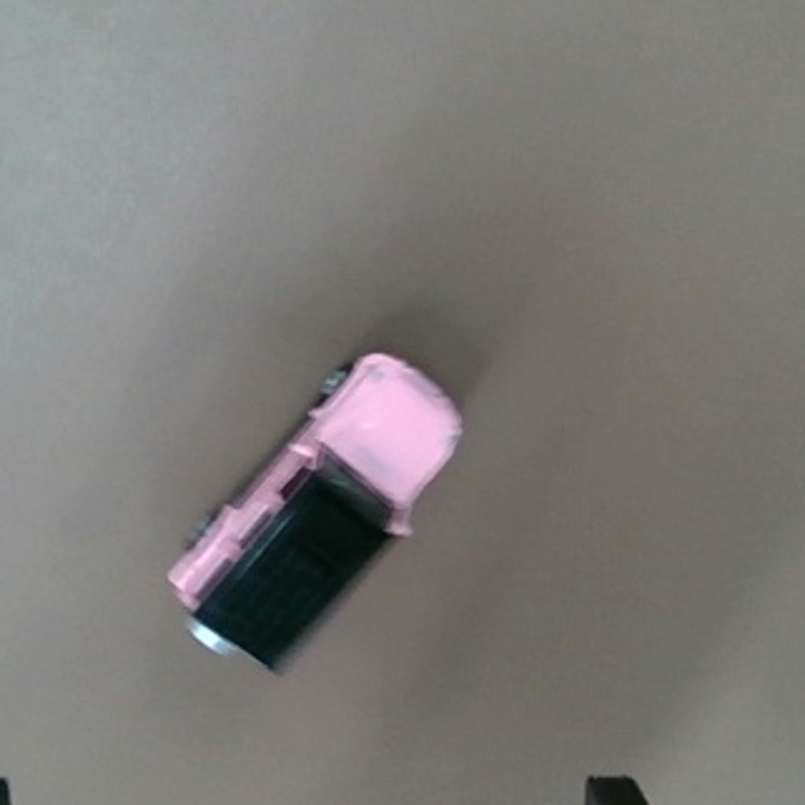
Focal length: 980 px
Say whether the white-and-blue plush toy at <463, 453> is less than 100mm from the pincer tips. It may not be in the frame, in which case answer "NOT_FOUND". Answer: NOT_FOUND
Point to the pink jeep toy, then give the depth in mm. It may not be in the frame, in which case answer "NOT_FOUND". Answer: <317, 510>, 351mm
